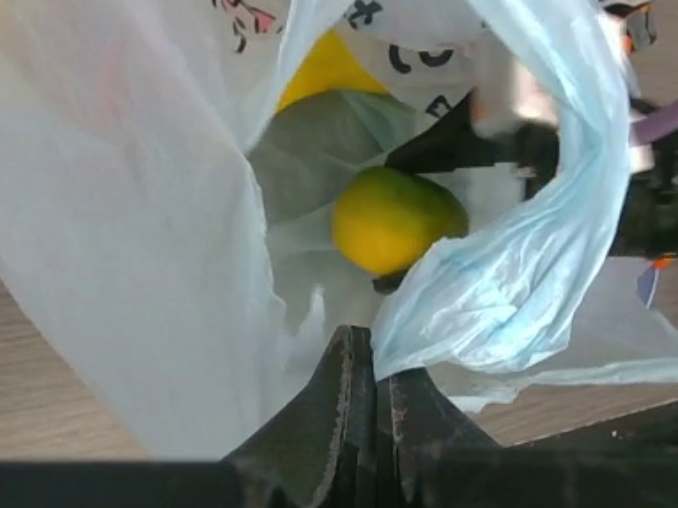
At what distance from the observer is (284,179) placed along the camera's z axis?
1.390 feet

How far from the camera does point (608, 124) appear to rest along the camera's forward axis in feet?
0.434

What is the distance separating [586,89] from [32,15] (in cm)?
22.8

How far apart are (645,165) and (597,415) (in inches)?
13.19

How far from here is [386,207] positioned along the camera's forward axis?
0.350 m

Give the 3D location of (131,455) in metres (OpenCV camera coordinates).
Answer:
(-0.106, 0.104, 0.367)

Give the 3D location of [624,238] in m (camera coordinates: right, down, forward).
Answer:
(0.120, -0.007, 0.284)

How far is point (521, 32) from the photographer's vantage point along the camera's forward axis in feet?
0.430

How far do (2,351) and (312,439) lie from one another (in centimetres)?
30.0

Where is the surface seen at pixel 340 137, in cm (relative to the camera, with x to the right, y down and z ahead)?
(0.2, -7.4, 44.5)

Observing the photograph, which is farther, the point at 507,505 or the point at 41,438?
the point at 41,438

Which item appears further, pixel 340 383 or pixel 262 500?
pixel 340 383

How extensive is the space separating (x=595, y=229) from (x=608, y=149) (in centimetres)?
1.6

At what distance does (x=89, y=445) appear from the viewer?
14.05 inches

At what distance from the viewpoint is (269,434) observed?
89 millimetres

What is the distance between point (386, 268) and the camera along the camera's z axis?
0.358m

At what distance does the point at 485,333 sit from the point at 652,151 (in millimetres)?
185

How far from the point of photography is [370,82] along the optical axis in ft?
1.296

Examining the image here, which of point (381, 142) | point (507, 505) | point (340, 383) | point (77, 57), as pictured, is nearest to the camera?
point (507, 505)

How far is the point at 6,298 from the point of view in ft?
1.132

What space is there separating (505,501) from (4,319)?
0.354 meters

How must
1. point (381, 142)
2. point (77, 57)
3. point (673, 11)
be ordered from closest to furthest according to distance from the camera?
point (77, 57)
point (381, 142)
point (673, 11)

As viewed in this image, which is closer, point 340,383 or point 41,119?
point 340,383
